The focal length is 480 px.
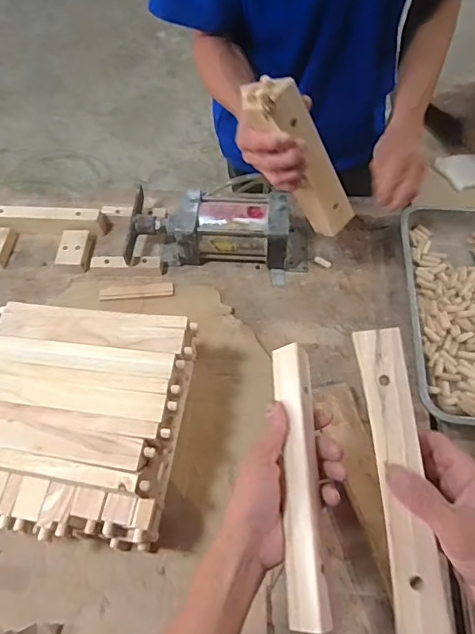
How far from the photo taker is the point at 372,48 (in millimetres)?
780

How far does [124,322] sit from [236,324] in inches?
8.17

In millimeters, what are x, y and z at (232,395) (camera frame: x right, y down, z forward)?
(-9, 115, 726)

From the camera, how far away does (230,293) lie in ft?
2.689

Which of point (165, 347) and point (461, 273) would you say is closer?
point (165, 347)

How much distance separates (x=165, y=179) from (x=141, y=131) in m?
0.255

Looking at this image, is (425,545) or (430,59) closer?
(425,545)

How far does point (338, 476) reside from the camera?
0.473 meters

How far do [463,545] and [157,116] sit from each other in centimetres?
221.9

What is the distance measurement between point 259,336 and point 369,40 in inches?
19.98

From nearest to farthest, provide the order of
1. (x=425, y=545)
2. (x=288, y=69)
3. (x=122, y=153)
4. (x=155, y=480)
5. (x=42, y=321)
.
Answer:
(x=425, y=545), (x=155, y=480), (x=42, y=321), (x=288, y=69), (x=122, y=153)

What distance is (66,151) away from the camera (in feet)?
6.923

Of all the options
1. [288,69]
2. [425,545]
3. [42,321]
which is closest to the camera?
[425,545]

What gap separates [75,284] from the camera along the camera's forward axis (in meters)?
0.834

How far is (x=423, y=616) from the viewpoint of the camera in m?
0.401

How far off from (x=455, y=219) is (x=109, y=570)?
782 millimetres

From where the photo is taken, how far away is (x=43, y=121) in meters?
2.184

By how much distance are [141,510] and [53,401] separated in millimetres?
163

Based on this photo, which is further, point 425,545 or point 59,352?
point 59,352

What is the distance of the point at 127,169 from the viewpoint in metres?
2.042

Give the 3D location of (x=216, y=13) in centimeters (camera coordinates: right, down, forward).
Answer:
(-3.2, -44.7, 68.5)

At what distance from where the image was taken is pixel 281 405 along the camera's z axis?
19.24 inches

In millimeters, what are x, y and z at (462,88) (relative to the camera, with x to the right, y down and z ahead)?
(480, -491, 1041)
